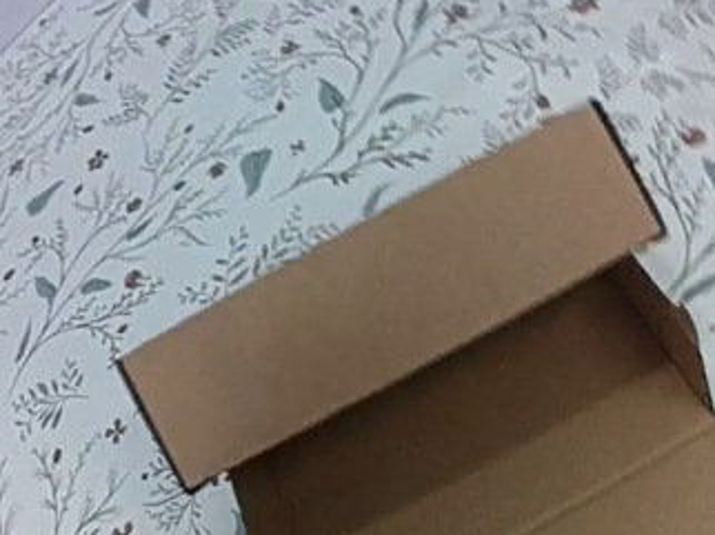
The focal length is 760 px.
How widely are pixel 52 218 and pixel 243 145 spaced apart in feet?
0.451

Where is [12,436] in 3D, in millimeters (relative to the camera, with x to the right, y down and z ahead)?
(-189, 91, 378)

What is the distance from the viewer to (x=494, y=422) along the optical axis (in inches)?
11.65

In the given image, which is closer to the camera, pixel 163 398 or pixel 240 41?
pixel 163 398

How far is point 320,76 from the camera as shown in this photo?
0.438 metres

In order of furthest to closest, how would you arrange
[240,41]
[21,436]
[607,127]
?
[240,41], [21,436], [607,127]

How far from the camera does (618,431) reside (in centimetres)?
27.7

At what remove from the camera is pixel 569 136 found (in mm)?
230

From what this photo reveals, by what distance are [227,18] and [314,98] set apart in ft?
0.403

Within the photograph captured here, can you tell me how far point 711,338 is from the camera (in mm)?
283

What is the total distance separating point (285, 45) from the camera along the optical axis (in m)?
0.464

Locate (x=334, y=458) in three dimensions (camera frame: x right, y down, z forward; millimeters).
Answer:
(-10, 80, 309)

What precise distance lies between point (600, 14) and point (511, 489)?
0.874 ft

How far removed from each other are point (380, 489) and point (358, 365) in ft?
0.289

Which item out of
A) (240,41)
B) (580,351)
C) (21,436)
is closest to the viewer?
(580,351)

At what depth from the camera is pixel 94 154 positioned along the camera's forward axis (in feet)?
1.557

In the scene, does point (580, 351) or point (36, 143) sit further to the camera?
point (36, 143)

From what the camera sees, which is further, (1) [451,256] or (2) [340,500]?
(2) [340,500]

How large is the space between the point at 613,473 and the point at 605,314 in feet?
0.224

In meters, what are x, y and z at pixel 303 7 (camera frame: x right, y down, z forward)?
(-0.037, -0.171, 0.480)

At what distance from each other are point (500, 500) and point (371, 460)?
0.056m

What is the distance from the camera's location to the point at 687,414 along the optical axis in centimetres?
27.0

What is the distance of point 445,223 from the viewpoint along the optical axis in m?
0.232
